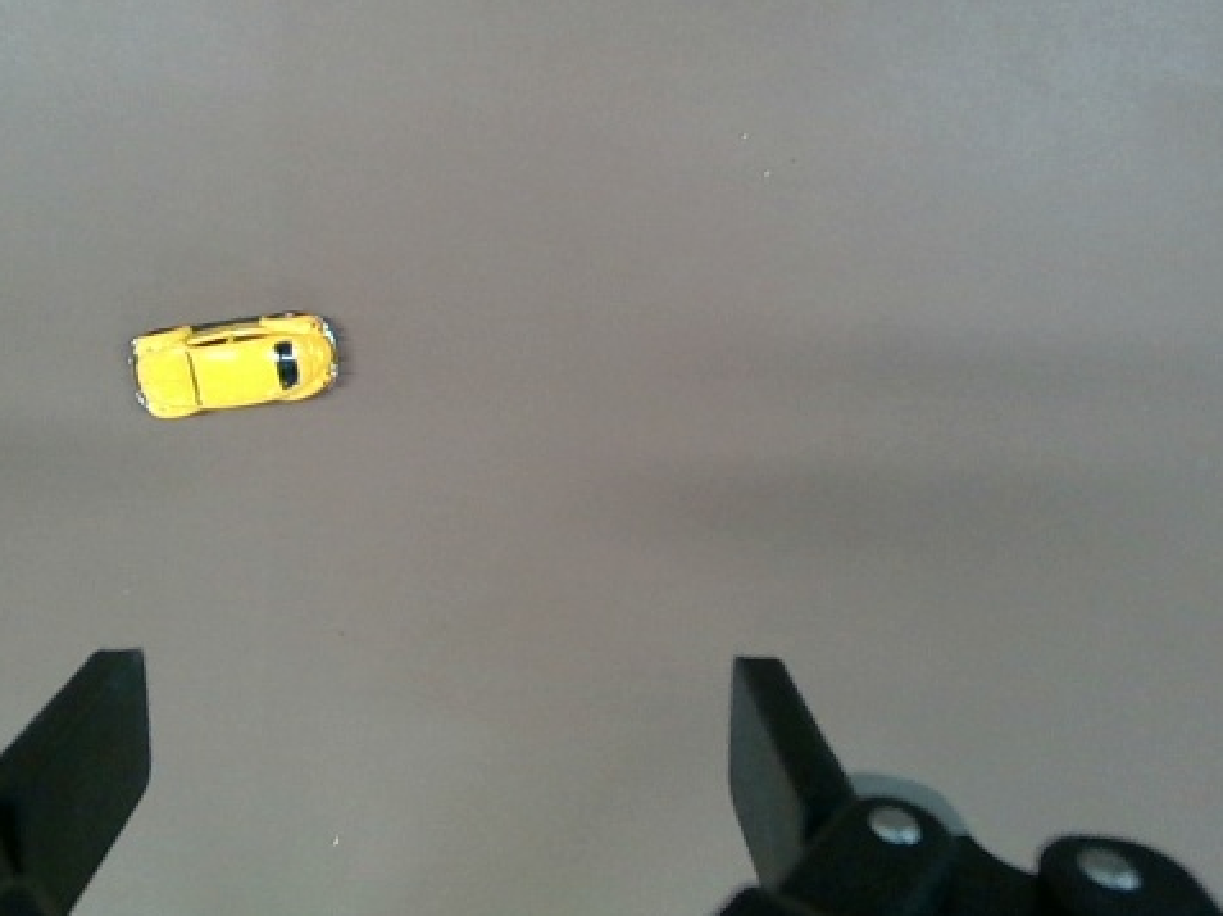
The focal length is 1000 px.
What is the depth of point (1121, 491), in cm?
56.4
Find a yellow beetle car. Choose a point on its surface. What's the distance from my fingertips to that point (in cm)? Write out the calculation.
Where the fingertips would meet: at (448, 678), depth ≈ 16.4 cm
Yellow beetle car: at (278, 357), depth ≈ 51.5 cm
Ahead = object depth − fingertip depth = 51.5 − 16.4 = 35.1 cm
Right of the fingertips ≈ -11.2 cm
Down from the fingertips ≈ -3.9 cm
Straight-line distance = √(ahead² + right² + down²) = √(35.1² + (-11.2)² + (-3.9)²) = 37.0 cm
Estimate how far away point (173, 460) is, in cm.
55.8
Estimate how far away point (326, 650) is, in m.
0.582
